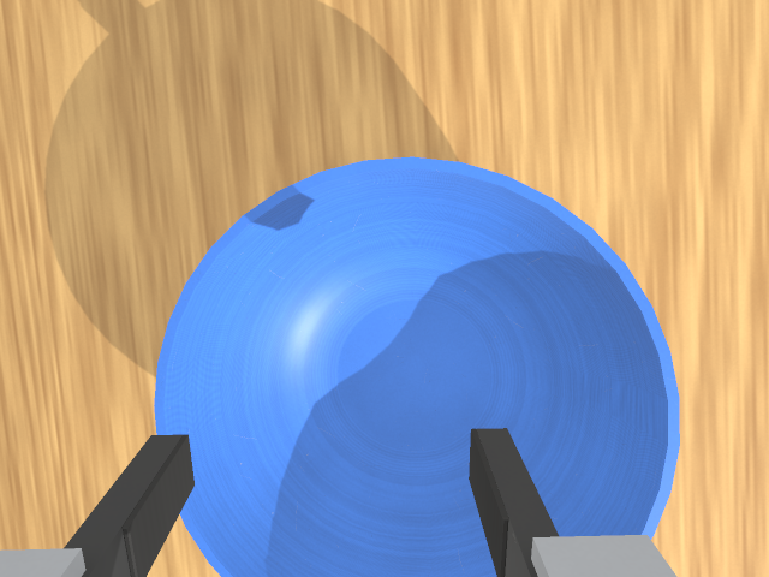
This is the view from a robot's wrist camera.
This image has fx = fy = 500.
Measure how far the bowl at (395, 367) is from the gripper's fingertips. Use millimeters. around 88 mm
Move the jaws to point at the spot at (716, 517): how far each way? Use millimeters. right: 139 mm; down: 70 mm
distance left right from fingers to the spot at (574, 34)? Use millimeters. right: 83 mm
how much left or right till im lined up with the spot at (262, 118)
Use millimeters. left: 34 mm
